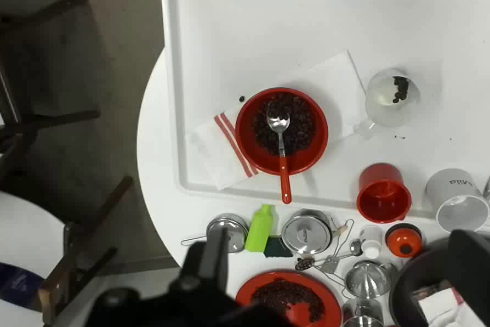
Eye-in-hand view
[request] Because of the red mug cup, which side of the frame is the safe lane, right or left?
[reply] left
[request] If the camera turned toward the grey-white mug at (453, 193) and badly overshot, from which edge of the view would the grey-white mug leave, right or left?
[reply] left
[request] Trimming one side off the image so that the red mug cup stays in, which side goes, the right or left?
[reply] left
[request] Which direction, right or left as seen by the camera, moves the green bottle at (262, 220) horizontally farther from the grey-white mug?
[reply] left
